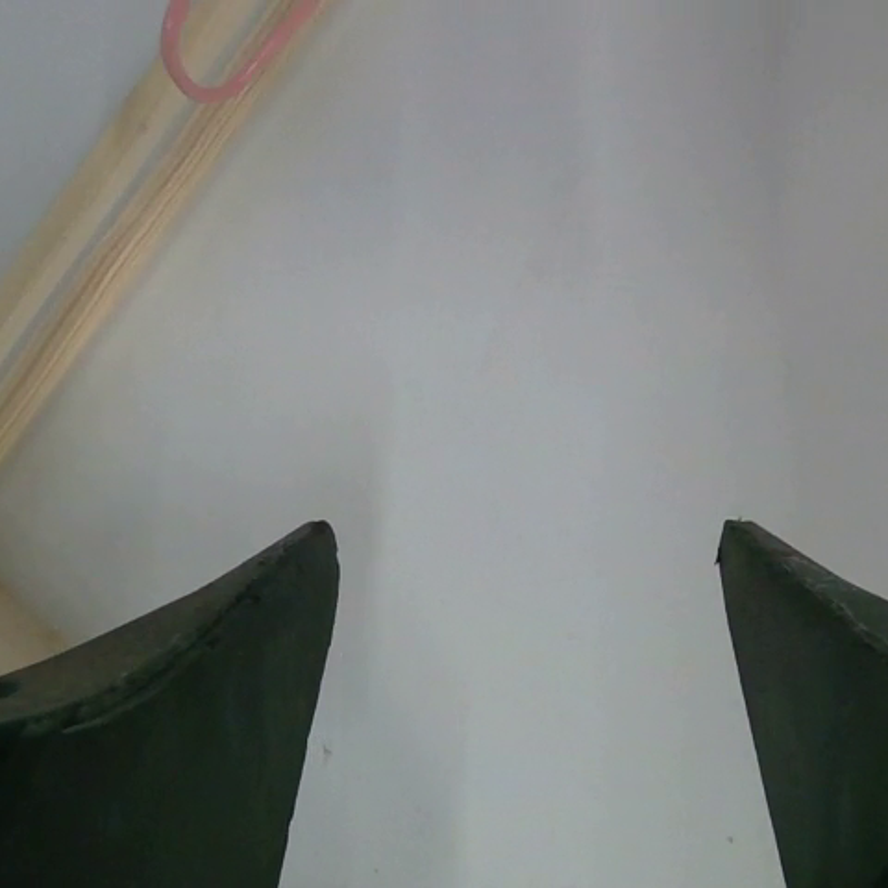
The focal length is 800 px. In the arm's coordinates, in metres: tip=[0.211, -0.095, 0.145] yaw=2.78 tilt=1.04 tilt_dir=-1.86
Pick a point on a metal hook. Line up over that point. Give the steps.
Metal hook: at (208, 93)
Going straight down, the gripper lands at: (584, 556)
Offset right in the picture ≈ -0.140 m
Offset up in the picture ≈ 0.177 m
Picture right, in the arm's axes = (cos(yaw), sin(yaw)) = (cos(2.78), sin(2.78)) = (-0.935, 0.354)
Picture up, in the arm's axes = (-sin(yaw), cos(yaw)) = (-0.354, -0.935)
Move = offset right · picture right + offset up · picture up = -0.140 · (-0.935, 0.354) + 0.177 · (-0.354, -0.935) = (0.068, -0.215) m
Target = tip + move = (0.211, -0.095) + (0.068, -0.215) = (0.279, -0.310) m
Distance to move = √(0.068² + (-0.215)²) = 0.225 m
Already lined up (within 0.02 m)? 0.225 ≥ 0.02, so no
